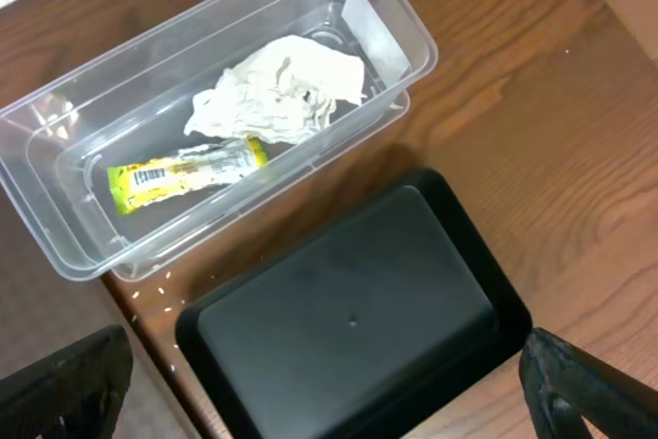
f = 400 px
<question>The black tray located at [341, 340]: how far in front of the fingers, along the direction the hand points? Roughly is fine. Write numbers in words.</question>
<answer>twenty-two centimetres</answer>
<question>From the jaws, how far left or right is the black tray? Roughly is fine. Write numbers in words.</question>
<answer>right two centimetres</answer>
